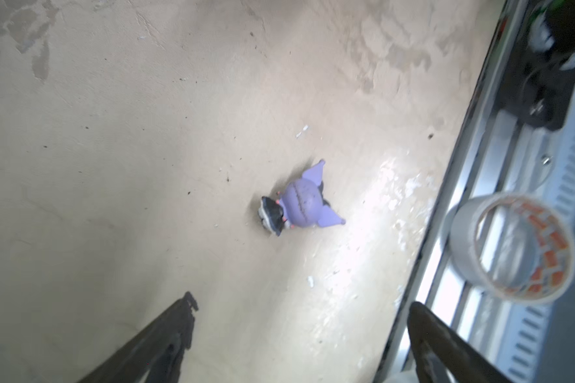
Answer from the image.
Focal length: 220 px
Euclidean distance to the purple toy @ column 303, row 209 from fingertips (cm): 8.1
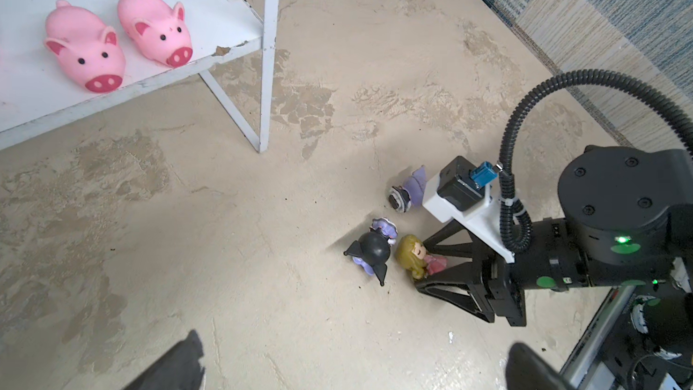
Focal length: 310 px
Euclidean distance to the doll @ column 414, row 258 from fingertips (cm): 26.1
